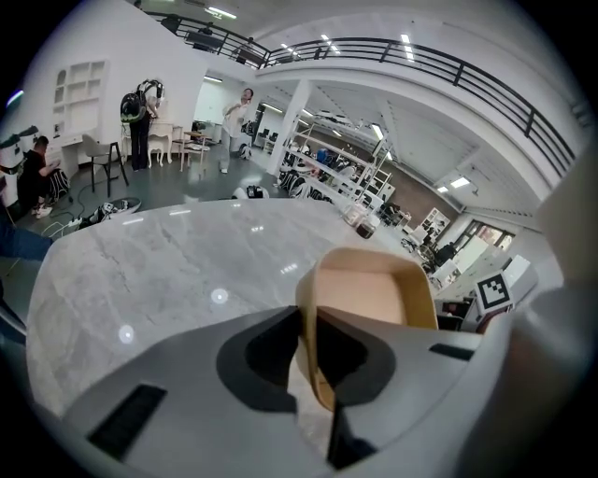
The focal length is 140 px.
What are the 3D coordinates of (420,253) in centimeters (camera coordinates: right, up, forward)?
(422.3, -54.0, 407.4)

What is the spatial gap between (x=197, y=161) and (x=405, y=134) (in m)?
4.889

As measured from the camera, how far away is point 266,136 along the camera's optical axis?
3.920 m

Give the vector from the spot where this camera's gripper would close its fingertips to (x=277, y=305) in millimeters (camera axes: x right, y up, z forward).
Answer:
(-48, -73, 137)

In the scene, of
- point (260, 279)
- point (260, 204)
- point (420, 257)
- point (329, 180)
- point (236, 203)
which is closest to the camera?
point (260, 279)

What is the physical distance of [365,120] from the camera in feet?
9.834

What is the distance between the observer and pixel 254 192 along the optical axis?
1.409m

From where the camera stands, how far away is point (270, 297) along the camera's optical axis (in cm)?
25.4

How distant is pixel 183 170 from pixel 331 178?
301.8 cm

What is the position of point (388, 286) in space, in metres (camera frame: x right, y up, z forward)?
(0.107, -0.058, 0.150)

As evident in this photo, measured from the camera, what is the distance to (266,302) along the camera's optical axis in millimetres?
244

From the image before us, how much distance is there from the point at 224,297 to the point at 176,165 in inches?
117.71

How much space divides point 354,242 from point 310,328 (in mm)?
531

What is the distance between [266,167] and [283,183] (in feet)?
4.133

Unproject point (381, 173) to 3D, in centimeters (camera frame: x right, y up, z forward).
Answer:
(330.4, 262.1, 494.0)

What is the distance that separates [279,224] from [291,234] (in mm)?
54

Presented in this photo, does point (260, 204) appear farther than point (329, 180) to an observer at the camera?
No

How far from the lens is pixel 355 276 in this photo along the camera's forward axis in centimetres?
14.5

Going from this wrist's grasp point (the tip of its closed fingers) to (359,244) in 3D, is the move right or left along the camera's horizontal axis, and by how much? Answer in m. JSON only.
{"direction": "right", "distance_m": 0.243}

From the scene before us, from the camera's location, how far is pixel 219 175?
7.380 ft

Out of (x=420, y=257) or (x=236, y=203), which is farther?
(x=420, y=257)

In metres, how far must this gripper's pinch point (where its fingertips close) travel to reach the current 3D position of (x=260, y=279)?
0.188

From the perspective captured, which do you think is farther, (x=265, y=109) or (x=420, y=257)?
(x=420, y=257)

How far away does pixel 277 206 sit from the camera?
533 mm

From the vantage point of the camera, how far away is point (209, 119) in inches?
116.74

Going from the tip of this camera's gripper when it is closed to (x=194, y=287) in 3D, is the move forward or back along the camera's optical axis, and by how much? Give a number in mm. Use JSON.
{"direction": "forward", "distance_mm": 94}

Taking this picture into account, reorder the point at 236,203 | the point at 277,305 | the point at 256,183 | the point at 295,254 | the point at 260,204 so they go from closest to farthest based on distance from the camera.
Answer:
the point at 277,305, the point at 295,254, the point at 236,203, the point at 260,204, the point at 256,183
